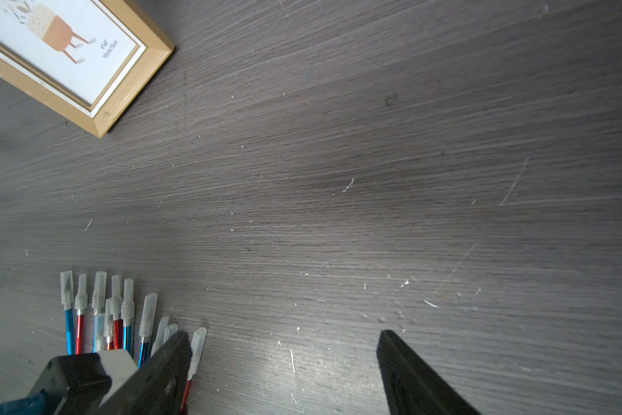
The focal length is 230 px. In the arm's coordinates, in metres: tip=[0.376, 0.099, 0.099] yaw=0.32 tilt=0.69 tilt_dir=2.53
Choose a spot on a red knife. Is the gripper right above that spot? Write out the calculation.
Red knife: at (186, 389)
Where the gripper would land: (341, 291)
Error right in the image ≈ -0.021 m
Error up in the image ≈ -0.006 m
Image right, in the arm's axes = (cos(yaw), sin(yaw)) = (cos(0.32), sin(0.32)) = (0.949, 0.315)
Image up, in the arm's axes = (-sin(yaw), cos(yaw)) = (-0.315, 0.949)
Move = error right × image right + error up × image up = -0.021 × (0.949, 0.315) + (-0.006) × (-0.315, 0.949) = (-0.018, -0.012) m
New position = tip + move = (0.376, 0.099) + (-0.018, -0.012) = (0.358, 0.087) m
Distance to move = √((-0.018)² + (-0.012)²) = 0.022 m
Lined up (within 0.02 m)? 0.022 ≥ 0.02, so no
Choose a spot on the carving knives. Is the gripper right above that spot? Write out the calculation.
Carving knives: at (109, 324)
Where the gripper would land: (341, 291)
Error right in the image ≈ -0.261 m
Error up in the image ≈ -0.061 m
Image right, in the arm's axes = (cos(yaw), sin(yaw)) = (cos(0.32), sin(0.32)) = (0.949, 0.315)
Image up, in the arm's axes = (-sin(yaw), cos(yaw)) = (-0.315, 0.949)
Move = error right × image right + error up × image up = -0.261 × (0.949, 0.315) + (-0.061) × (-0.315, 0.949) = (-0.228, -0.140) m
New position = tip + move = (0.376, 0.099) + (-0.228, -0.140) = (0.148, -0.041) m
Distance to move = √((-0.228)² + (-0.140)²) = 0.268 m
Lined up (within 0.02 m)? 0.268 ≥ 0.02, so no
